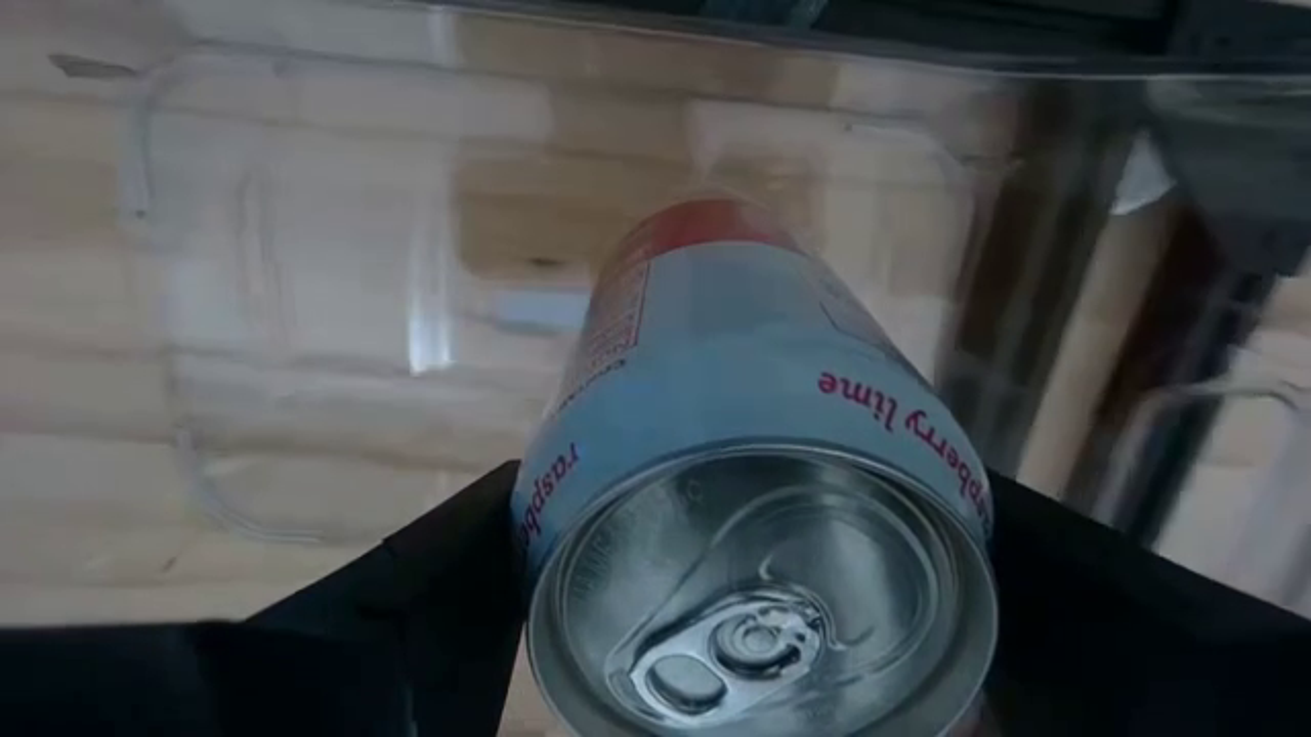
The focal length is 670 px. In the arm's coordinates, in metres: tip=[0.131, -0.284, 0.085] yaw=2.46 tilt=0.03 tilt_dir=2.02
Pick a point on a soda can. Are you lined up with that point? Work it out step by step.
Soda can: pixel (752, 502)
Where the gripper would land: (724, 484)
Error right in the image: about -0.001 m
Error up in the image: about 0.016 m (measured in the arm's xy plane; from this camera angle, the point appears below the landing spot)
Image right, in the arm's axes = (cos(yaw), sin(yaw)) = (cos(2.46), sin(2.46)) = (-0.777, 0.630)
Image up, in the arm's axes = (-sin(yaw), cos(yaw)) = (-0.630, -0.777)
Move = error right * image right + error up * image up = -0.001 * (-0.777, 0.630) + 0.016 * (-0.630, -0.777) = (-0.009, -0.013) m
Target = tip + move = (0.131, -0.284) + (-0.009, -0.013) = (0.122, -0.297) m
Distance to move = sqrt((-0.009)^2 + (-0.013)^2) = 0.016 m
Lined up (within 0.02 m)? 0.016 < 0.02, so yes
